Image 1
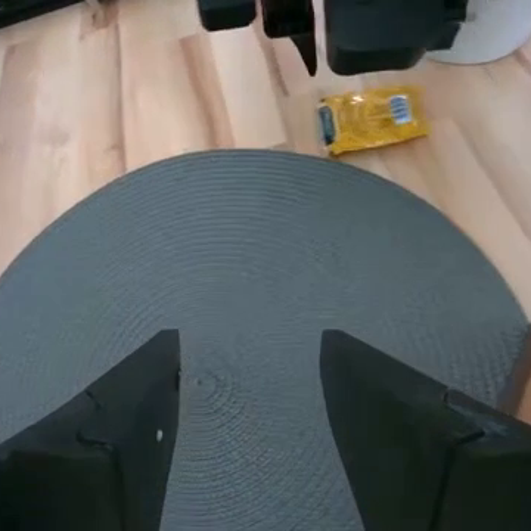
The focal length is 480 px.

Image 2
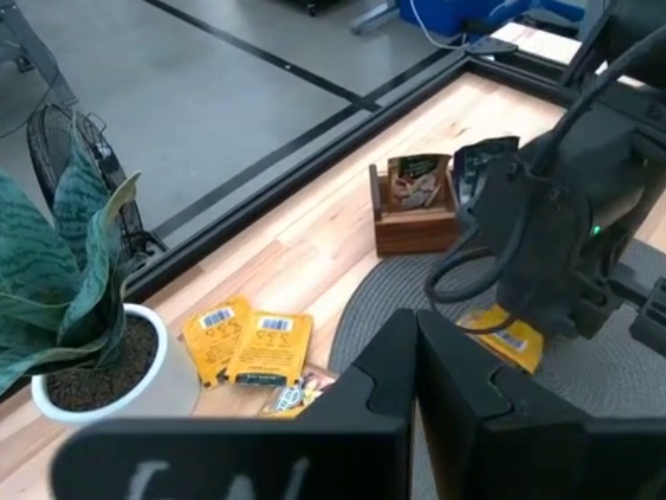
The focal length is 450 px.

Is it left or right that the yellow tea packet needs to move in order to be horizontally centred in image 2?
Right
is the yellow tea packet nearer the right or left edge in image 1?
Right
